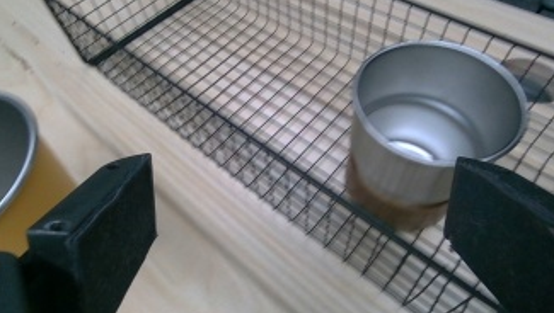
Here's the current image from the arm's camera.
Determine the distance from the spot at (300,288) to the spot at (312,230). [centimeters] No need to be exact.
4 centimeters
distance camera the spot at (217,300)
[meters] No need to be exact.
0.21 meters
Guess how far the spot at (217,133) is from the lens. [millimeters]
280 millimeters
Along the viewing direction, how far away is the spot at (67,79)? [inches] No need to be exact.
13 inches
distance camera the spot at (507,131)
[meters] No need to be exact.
0.18 meters
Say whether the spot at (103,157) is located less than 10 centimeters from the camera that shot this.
No
